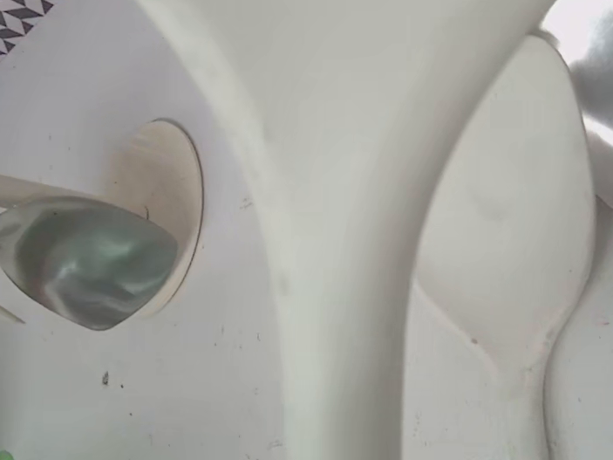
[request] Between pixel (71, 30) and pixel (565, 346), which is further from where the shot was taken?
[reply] Pixel (71, 30).
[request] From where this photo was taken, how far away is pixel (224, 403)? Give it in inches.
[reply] 13.2 inches.
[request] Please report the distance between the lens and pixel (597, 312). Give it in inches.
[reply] 8.6 inches.
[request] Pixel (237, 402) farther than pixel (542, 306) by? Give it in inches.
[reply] 3.9 inches.
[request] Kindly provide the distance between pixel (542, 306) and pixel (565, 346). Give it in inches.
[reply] 0.6 inches.
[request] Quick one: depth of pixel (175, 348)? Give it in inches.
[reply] 14.6 inches.
